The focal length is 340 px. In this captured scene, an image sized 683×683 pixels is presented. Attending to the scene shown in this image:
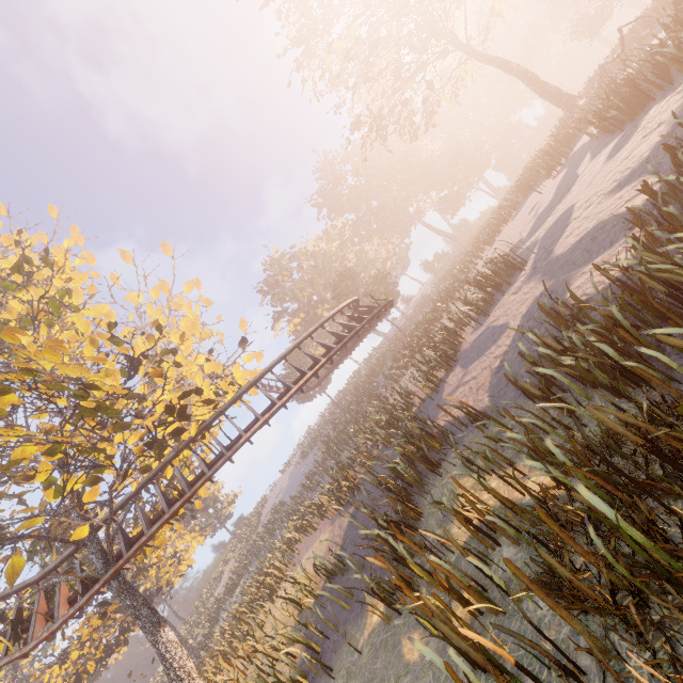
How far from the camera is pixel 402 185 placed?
191 ft

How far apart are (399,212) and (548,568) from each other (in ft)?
223

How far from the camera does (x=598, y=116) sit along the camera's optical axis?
514 inches

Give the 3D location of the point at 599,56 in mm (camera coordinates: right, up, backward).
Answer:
(47144, 52220, -62469)

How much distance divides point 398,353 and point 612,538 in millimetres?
28617

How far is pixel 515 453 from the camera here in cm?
683

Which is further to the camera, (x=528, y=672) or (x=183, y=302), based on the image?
(x=183, y=302)

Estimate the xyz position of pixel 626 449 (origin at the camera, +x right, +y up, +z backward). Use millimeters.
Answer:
(3729, -1415, -4461)

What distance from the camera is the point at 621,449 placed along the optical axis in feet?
14.4

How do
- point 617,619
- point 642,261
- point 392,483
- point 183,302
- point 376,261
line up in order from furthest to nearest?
point 376,261 → point 183,302 → point 392,483 → point 642,261 → point 617,619

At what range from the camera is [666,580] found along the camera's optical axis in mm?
2764

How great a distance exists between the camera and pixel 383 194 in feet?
202

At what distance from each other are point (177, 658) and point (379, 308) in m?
15.0

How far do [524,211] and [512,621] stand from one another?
74.8 feet

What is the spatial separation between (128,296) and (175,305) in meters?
1.91

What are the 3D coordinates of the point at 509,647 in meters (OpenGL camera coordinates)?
(1.96, -3.57, -3.98)

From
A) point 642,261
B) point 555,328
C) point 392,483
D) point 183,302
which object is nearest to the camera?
point 642,261

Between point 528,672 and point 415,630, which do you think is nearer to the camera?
point 528,672

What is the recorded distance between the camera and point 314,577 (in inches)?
514

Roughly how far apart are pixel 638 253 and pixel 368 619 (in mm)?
9121

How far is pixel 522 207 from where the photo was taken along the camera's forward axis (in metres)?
23.4

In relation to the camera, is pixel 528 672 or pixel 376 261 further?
pixel 376 261

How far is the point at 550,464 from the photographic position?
5.60m
